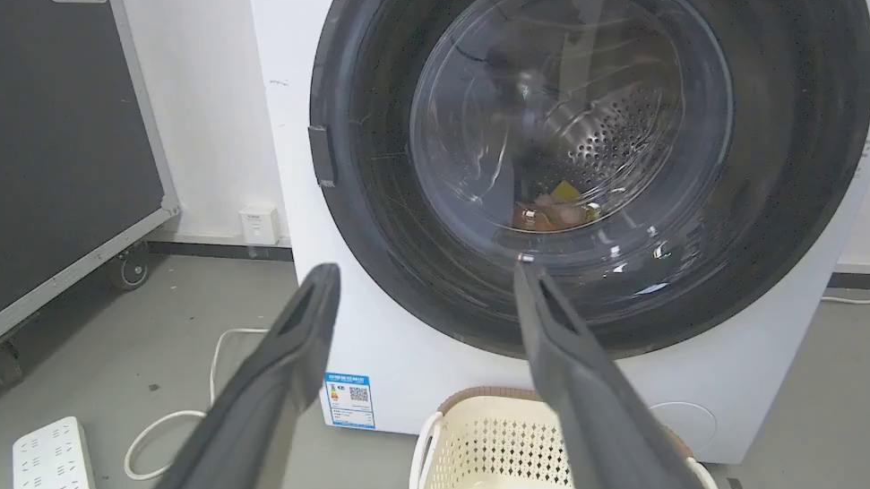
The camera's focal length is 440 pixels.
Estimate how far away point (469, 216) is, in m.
0.52
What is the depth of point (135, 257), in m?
1.13
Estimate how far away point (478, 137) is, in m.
0.48
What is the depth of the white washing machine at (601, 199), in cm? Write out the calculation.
Real span ≈ 60.4 cm
Opposite edges: (285, 199), (861, 199)
Span in pixels = 861 - 285 = 576 px
Distance = focal length · real span / span in pixels = 440 · 60.4 / 576 = 46.1 cm
